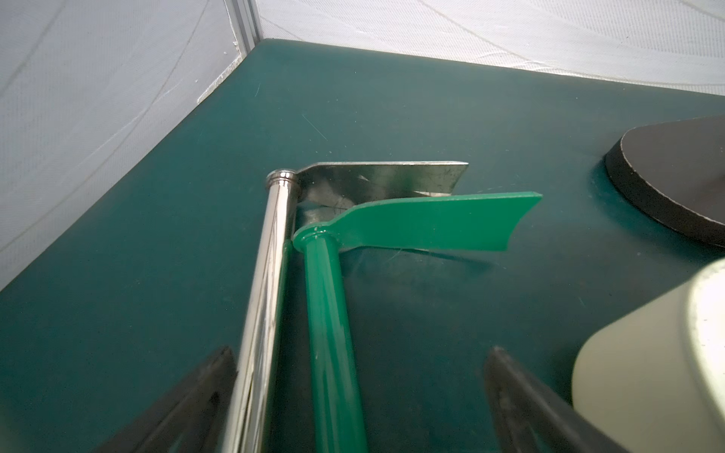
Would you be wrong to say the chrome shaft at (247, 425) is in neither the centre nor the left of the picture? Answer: yes
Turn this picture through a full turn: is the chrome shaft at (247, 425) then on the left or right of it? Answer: left
